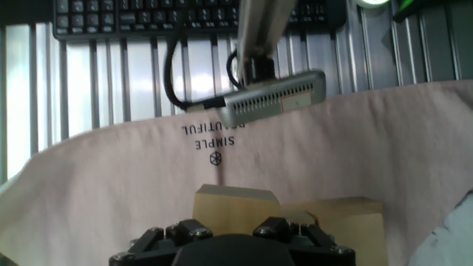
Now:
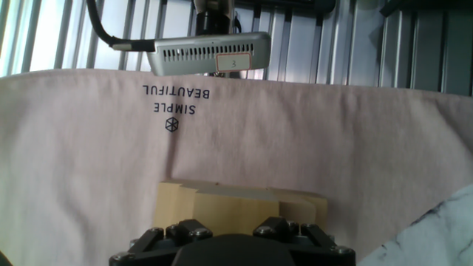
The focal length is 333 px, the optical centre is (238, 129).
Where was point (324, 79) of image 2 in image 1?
[348, 86]
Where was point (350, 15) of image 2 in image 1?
[360, 24]
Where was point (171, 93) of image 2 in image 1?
[210, 129]
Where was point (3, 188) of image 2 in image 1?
[66, 251]
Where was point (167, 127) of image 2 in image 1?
[212, 162]
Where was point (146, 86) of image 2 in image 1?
[185, 127]
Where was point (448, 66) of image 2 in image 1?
[458, 54]
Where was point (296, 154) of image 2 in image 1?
[337, 163]
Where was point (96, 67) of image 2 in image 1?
[133, 118]
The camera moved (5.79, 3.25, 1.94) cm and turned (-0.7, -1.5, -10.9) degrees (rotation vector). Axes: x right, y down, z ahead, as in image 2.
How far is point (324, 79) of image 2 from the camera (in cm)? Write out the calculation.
Same point in image 1: (348, 86)
Lens distortion: small
Without the rotation = (348, 86) rotated by (0.7, 1.5, 10.9) degrees = (364, 104)
Disparity in x = 364 − 324 = 40 px
Pixels from centre = 364 − 238 = 126 px
Depth = (focal length × move right − pixels from centre × move ahead) / disparity = (333 × 5.79 − 126 × 1.94) / 40 = (1928.07 − 244.44) / 40 = 1683.63 / 40 = 42.1 cm
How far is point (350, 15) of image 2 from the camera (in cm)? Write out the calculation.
Same point in image 1: (360, 24)
Lens distortion: small
Without the rotation = (360, 24) rotated by (0.7, 1.5, 10.9) degrees = (389, 45)
Disparity in x = 389 − 350 = 39 px
Pixels from centre = 389 − 238 = 151 px
Depth = (focal length × move right − pixels from centre × move ahead) / disparity = (333 × 5.79 − 151 × 1.94) / 39 = (1928.07 − 292.94) / 39 = 1635.13 / 39 = 41.9 cm
